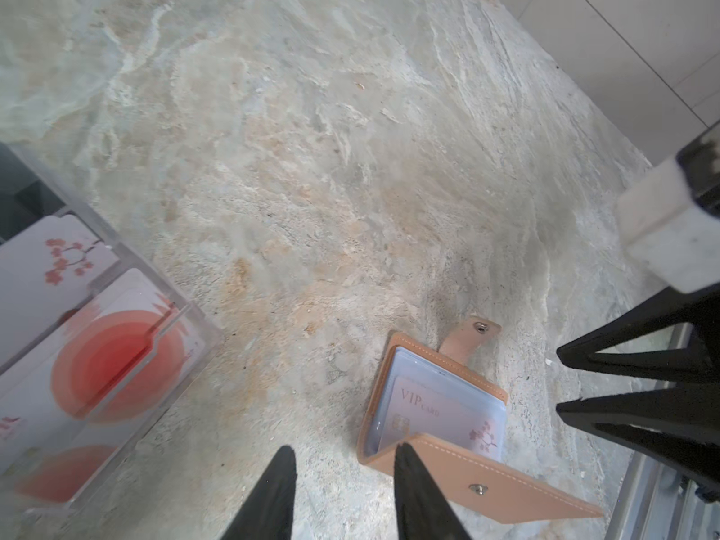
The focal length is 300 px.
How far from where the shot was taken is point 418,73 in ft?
1.131

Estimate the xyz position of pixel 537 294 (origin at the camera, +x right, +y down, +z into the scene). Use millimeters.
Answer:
(165, 22, 289)

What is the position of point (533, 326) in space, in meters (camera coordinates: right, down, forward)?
(0.154, 0.048, 0.274)

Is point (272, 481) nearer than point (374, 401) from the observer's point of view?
Yes

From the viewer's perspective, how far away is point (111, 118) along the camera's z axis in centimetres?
20.1

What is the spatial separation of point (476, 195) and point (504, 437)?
0.204 metres

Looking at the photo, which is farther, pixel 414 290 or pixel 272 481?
pixel 414 290

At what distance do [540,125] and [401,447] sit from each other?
17.04 inches

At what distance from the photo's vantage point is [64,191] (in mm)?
129

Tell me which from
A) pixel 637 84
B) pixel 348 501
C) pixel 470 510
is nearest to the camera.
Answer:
pixel 348 501

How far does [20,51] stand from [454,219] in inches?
13.29

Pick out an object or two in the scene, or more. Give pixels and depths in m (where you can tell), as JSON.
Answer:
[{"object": "red-sun card", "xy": [114, 365], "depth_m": 0.136}, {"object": "clear acrylic tray", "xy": [190, 323]}, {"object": "pink VIP credit card", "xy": [441, 413], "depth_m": 0.204}, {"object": "white blossom card", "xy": [20, 281], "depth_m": 0.114}]

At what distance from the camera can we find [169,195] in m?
0.198

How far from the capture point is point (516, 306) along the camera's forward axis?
10.85 inches

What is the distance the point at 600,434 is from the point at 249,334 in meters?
0.217

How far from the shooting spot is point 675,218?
0.100 metres

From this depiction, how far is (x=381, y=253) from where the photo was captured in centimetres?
24.3

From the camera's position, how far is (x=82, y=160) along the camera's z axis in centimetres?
18.6
